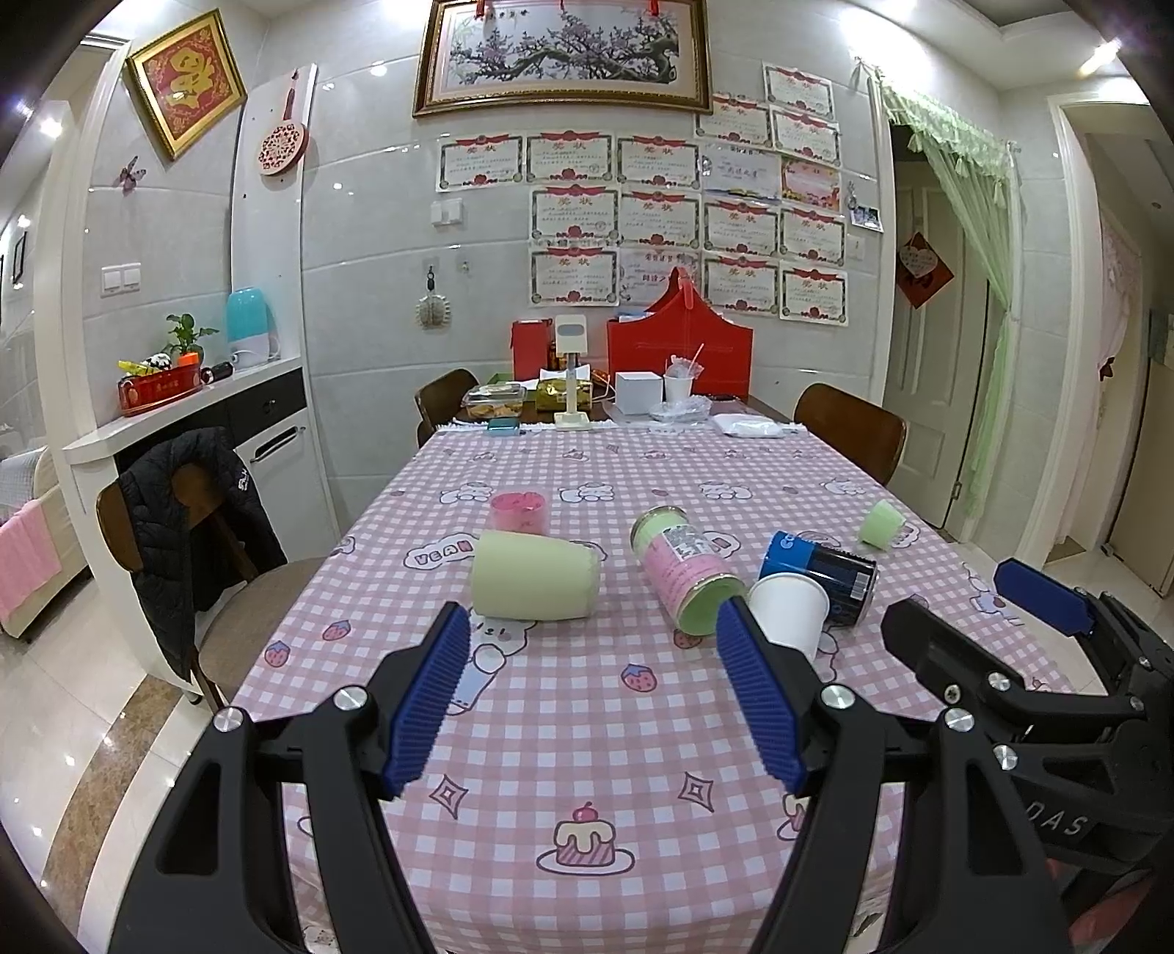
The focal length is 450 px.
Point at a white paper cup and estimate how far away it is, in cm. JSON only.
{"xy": [789, 604], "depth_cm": 31.9}
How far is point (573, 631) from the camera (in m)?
0.388
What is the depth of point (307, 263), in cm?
120.8
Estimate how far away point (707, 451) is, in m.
0.825
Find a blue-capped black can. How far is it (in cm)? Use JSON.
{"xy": [845, 577], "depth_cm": 35.7}
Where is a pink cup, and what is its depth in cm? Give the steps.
Pixel: (515, 511)
Edges: (490, 509), (549, 514)
Apparent size = √((549 - 490)² + (514 - 509)²) = 59 px
True size ≈ 6.1 cm
Depth = focal length × true size / apparent size = 450 × 6.1 / 59 = 46.5 cm
